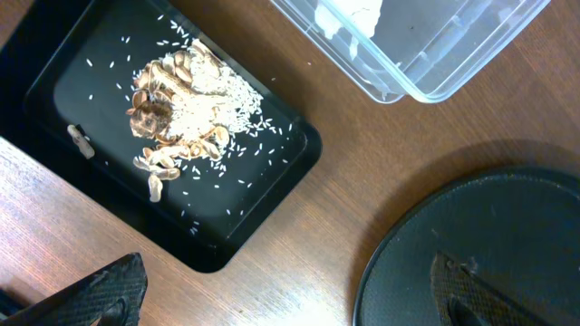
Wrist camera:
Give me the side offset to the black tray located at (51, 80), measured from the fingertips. 238 millimeters to the left
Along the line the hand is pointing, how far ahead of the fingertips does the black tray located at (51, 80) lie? 224 millimeters
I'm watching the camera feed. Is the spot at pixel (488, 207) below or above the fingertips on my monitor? Above
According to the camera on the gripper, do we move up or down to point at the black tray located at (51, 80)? Up
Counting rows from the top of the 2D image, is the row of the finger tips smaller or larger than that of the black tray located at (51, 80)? Larger
